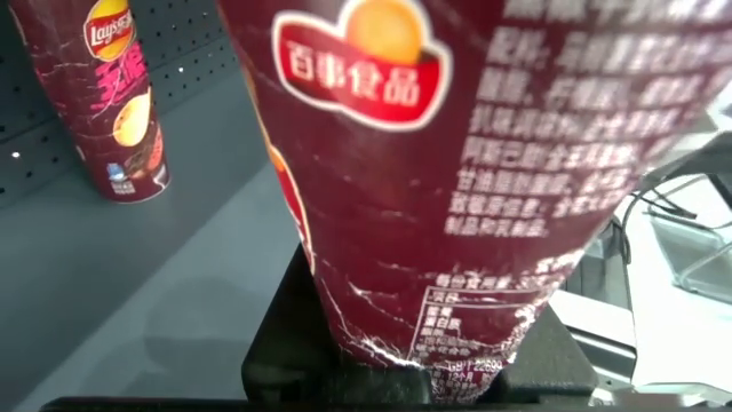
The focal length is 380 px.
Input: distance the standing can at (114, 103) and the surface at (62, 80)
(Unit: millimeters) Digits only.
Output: 33
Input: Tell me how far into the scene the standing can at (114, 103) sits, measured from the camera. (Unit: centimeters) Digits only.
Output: 27.7
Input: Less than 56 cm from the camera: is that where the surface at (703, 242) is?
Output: Nope
